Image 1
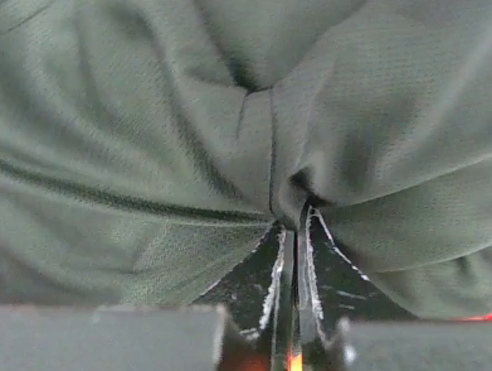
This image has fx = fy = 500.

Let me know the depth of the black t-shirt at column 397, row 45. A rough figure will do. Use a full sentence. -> From the lens, the black t-shirt at column 397, row 45 is about 0.12 metres away.
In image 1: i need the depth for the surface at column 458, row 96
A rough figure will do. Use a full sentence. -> In camera coordinates, the surface at column 458, row 96 has a depth of 0.12 metres.
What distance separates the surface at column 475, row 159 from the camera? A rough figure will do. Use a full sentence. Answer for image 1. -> Judging by eye, the surface at column 475, row 159 is 0.12 metres from the camera.
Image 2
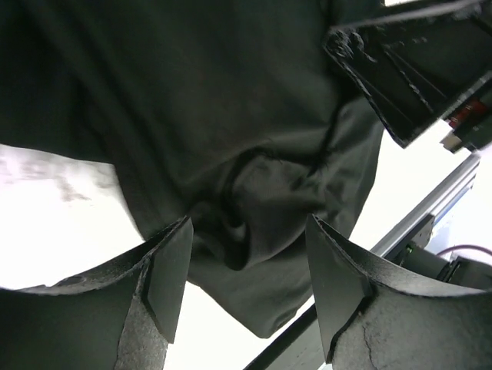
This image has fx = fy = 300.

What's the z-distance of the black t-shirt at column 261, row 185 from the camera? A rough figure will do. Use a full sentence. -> Measured from the camera, the black t-shirt at column 261, row 185 is 0.21 metres away.
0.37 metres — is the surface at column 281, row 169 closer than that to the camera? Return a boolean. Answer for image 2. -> True
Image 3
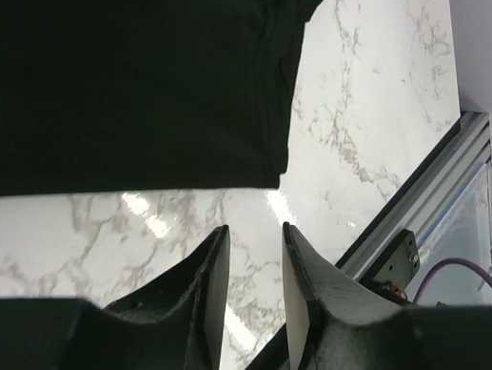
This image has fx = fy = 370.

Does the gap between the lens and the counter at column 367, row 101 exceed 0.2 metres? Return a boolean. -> True
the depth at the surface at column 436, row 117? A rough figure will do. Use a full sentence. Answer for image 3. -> The distance from the camera to the surface at column 436, row 117 is 0.40 metres.
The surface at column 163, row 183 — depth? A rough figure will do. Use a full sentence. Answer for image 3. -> From the lens, the surface at column 163, row 183 is about 0.22 metres away.
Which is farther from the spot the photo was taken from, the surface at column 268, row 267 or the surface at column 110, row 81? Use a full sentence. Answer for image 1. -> Given the surface at column 268, row 267 and the surface at column 110, row 81, the farther one from the lens is the surface at column 110, row 81.
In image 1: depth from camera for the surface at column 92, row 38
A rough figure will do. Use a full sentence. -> Seen from the camera, the surface at column 92, row 38 lies at a depth of 0.13 metres.
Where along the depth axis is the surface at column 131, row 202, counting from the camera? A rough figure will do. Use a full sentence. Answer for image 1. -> The image puts the surface at column 131, row 202 at a depth of 0.14 metres.
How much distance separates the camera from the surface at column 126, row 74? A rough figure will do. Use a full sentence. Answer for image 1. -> Along the camera's viewing axis, the surface at column 126, row 74 is 0.13 metres out.
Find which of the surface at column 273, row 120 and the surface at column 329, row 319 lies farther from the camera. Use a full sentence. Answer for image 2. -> Of the surface at column 273, row 120 and the surface at column 329, row 319, the one sitting further away is the surface at column 273, row 120.
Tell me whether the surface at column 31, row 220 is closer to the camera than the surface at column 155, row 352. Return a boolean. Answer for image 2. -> False
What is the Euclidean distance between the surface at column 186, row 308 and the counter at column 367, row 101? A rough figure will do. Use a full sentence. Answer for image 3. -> distance from the surface at column 186, row 308 to the counter at column 367, row 101 is roughly 0.29 metres
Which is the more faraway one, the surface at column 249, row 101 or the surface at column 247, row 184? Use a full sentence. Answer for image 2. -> Of the surface at column 249, row 101 and the surface at column 247, row 184, the more remote from the camera is the surface at column 247, row 184.
